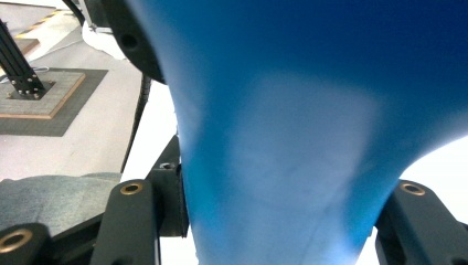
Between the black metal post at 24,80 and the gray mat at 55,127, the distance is 0.351 meters.
